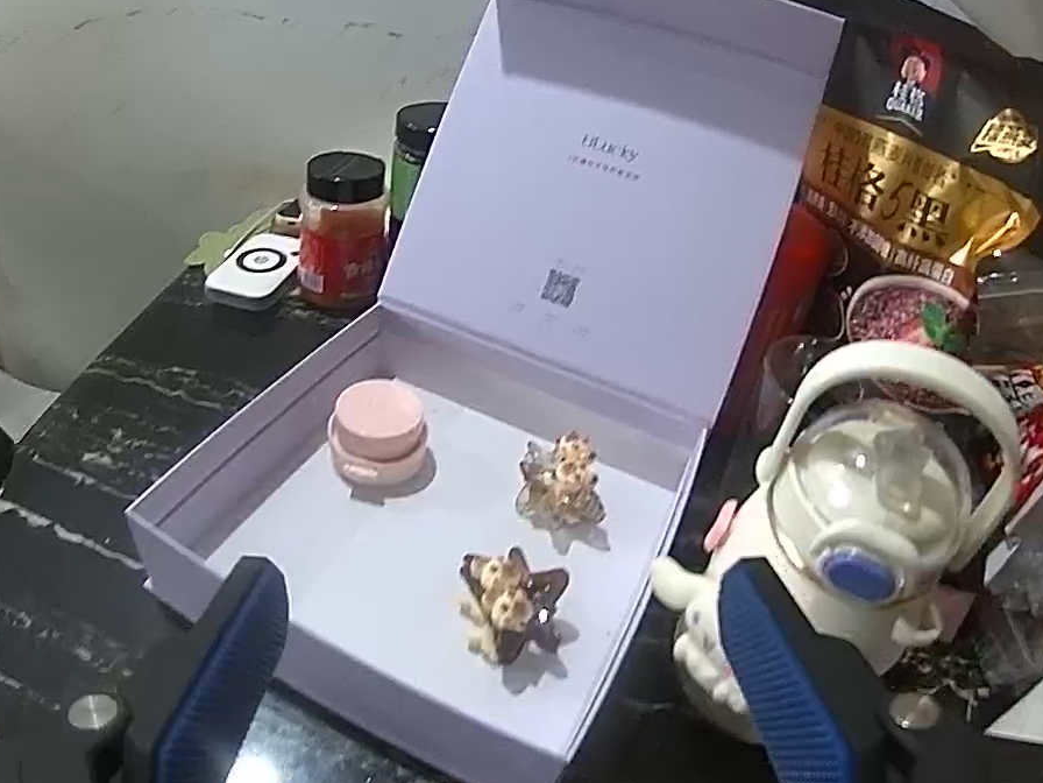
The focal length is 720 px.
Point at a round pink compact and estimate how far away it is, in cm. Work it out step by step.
Location: (381, 438)
Opposite edges: (328, 432), (426, 432)
Apparent span = 426 − 328 = 98 px
True span ≈ 5.5 cm
Distance = focal length × true span ÷ apparent span = 720 × 5.5 ÷ 98 = 40.4 cm
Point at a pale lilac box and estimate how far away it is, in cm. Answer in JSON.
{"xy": [608, 180], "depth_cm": 41.1}
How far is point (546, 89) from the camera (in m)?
0.422
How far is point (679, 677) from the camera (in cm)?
33.0
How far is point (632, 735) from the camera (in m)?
0.302
